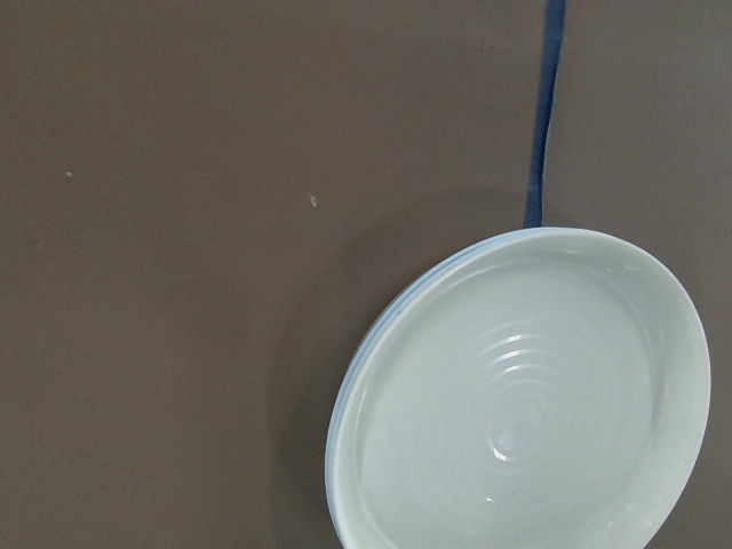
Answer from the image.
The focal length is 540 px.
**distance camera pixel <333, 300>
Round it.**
9 inches, roughly.

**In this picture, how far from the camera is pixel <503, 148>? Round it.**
It's roughly 9 inches from the lens.

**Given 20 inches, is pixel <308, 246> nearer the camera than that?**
Yes

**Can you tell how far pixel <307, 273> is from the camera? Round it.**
8 inches, roughly.

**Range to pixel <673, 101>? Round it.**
Approximately 10 inches.

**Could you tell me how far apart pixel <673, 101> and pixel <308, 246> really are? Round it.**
It comes to 7 inches.

